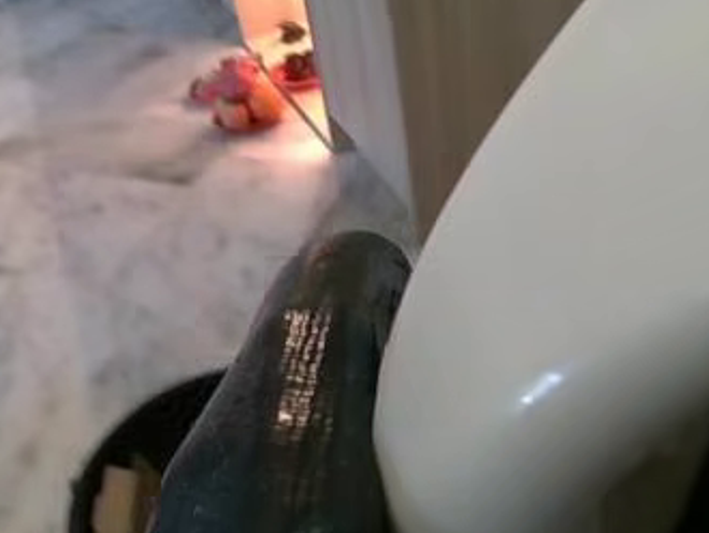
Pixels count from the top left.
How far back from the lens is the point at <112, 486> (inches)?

32.5

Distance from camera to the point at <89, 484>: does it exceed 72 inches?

no

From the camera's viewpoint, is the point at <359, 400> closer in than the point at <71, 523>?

yes

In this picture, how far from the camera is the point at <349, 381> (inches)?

2.6

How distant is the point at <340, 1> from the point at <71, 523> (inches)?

33.3

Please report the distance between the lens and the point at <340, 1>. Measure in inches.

51.1

